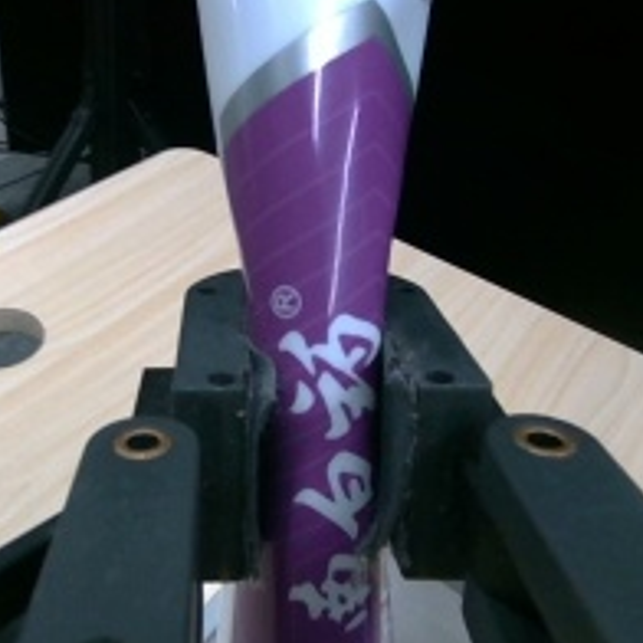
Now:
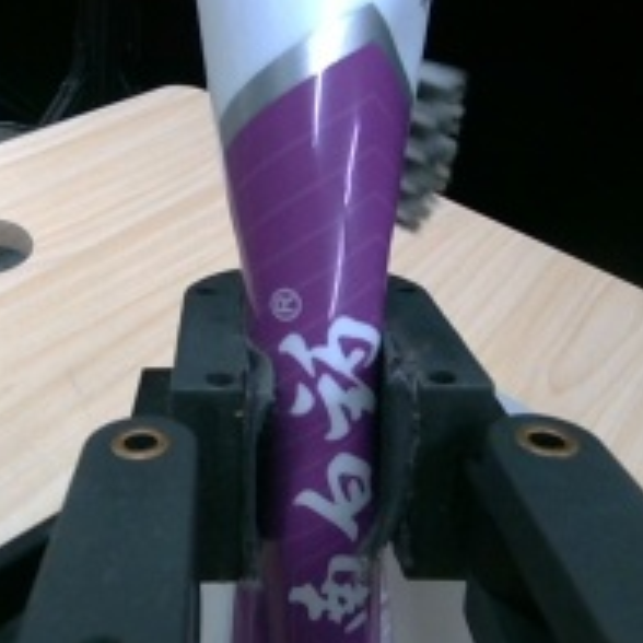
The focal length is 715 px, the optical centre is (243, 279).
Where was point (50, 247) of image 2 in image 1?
[61, 335]
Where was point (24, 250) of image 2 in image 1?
[37, 337]
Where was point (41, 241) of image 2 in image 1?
[52, 329]
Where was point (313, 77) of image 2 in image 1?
moved
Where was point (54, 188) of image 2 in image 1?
[63, 270]
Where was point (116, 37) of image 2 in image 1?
[123, 67]
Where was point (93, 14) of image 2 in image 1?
[100, 46]
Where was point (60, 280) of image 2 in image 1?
[71, 369]
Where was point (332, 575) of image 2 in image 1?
moved
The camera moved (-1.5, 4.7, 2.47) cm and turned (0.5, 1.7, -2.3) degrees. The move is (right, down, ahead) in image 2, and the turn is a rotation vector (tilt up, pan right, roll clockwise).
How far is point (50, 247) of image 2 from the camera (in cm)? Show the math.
In image 1: (61, 335)
Lens distortion: small
Without the rotation = (61, 335) rotated by (-0.5, -1.7, 2.3) degrees = (36, 334)
Shift in y = 334 - 247 = 87 px
Pixels from centre = 334 - 279 = 55 px
Depth = (focal length * move down - pixels from centre * move ahead) / shift = (715 * 4.7 - 55 * 2.47) / 87 = (3360.5 - 135.85) / 87 = 3224.65 / 87 = 37.1 cm
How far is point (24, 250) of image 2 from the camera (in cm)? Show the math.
In image 1: (37, 337)
Lens distortion: small
Without the rotation = (37, 337) rotated by (-0.5, -1.7, 2.3) degrees = (11, 335)
Shift in y = 335 - 250 = 85 px
Pixels from centre = 335 - 279 = 56 px
Depth = (focal length * move down - pixels from centre * move ahead) / shift = (715 * 4.7 - 56 * 2.47) / 85 = (3360.5 - 138.32) / 85 = 3222.18 / 85 = 37.9 cm
